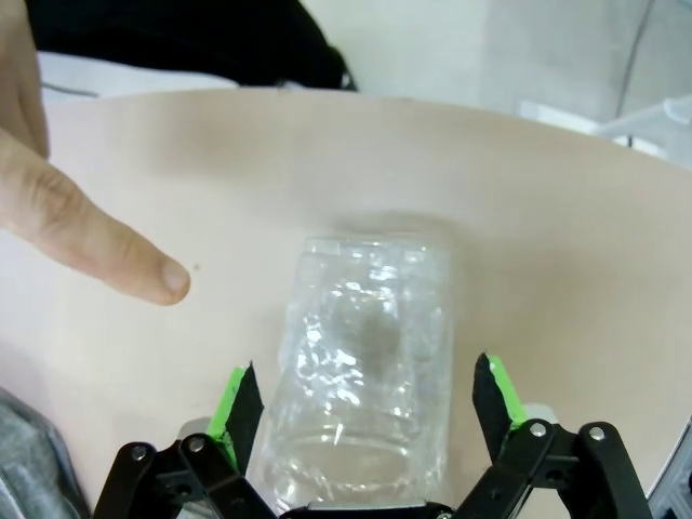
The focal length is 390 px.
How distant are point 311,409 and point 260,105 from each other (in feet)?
0.504

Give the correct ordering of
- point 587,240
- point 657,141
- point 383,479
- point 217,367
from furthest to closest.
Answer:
point 657,141
point 217,367
point 383,479
point 587,240

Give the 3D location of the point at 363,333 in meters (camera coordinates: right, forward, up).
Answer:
(0.009, 0.175, -0.029)

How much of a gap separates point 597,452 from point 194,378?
8.28 inches

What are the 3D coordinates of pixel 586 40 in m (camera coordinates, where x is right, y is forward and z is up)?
(0.701, 0.842, 0.657)

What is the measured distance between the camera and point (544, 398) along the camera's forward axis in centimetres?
17.7

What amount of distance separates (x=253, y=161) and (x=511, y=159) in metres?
0.123

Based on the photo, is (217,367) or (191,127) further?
(217,367)

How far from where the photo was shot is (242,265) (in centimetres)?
19.9

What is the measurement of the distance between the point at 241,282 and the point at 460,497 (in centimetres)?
17.5

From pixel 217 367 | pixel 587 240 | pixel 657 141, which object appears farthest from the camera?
pixel 657 141

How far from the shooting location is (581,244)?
6.36 inches

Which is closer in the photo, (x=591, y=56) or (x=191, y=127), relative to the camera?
(x=191, y=127)

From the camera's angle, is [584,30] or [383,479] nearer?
[383,479]

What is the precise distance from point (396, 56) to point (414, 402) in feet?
3.434

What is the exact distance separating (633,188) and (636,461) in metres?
0.162

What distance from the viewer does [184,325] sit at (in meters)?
0.214

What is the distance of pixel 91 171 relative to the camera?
0.695 ft

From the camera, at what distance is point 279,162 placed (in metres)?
0.185

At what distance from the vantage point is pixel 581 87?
2.893 feet

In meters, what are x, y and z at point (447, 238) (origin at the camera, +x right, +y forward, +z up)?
(0.047, 0.175, 0.014)

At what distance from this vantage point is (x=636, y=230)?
0.154m

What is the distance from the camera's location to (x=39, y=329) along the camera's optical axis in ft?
0.823
